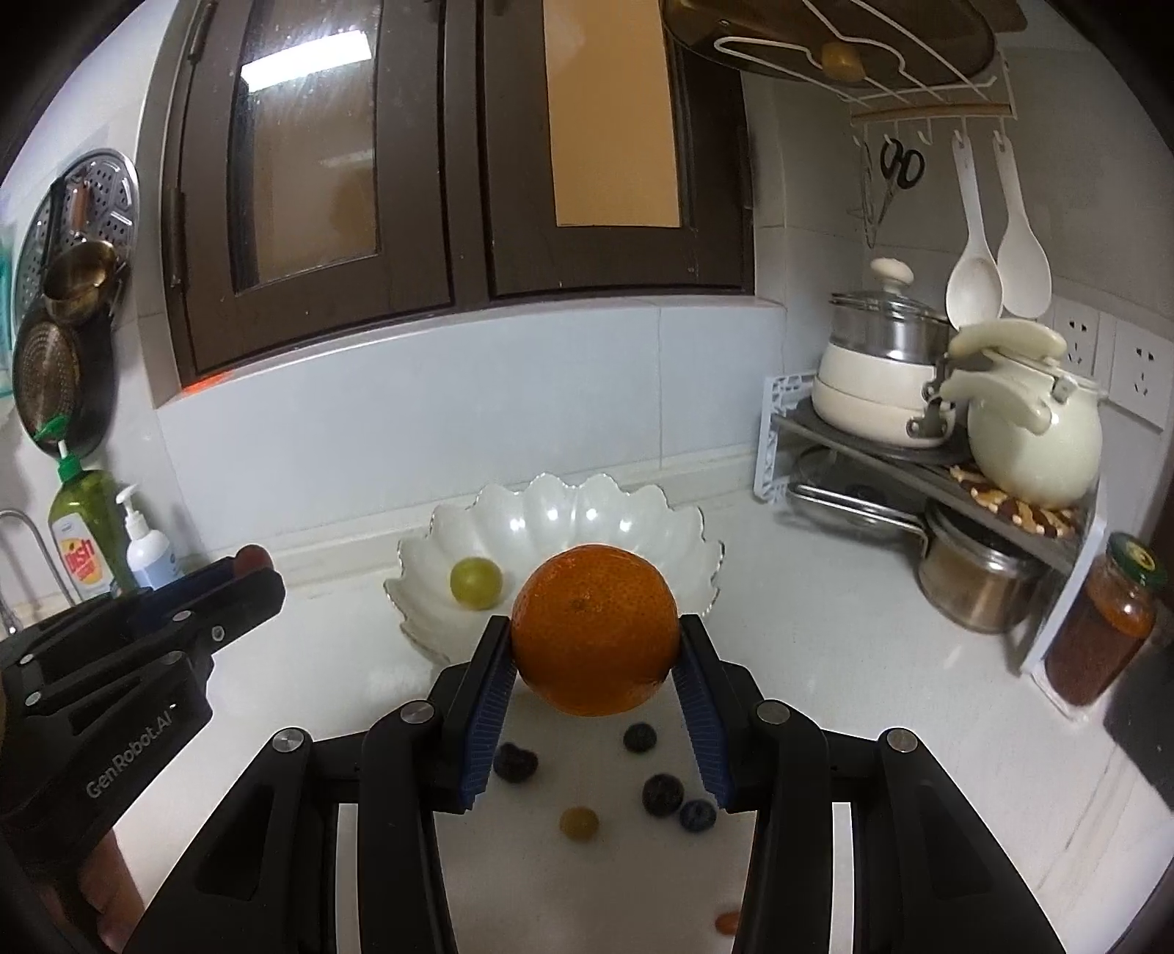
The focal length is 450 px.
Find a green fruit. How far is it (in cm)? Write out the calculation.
Location: (475, 581)
Edge pixels: (450, 583), (502, 583)
Span in pixels = 502 − 450 = 52 px
True span ≈ 4.7 cm
Distance from the camera = focal length × true span ÷ span in pixels = 450 × 4.7 ÷ 52 = 40.7 cm
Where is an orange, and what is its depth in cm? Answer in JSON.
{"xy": [596, 637], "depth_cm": 10.1}
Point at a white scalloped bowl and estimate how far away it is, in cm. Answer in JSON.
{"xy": [548, 518], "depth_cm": 48.8}
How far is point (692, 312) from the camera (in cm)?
48.1
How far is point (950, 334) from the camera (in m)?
0.330
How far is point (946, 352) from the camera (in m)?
0.334
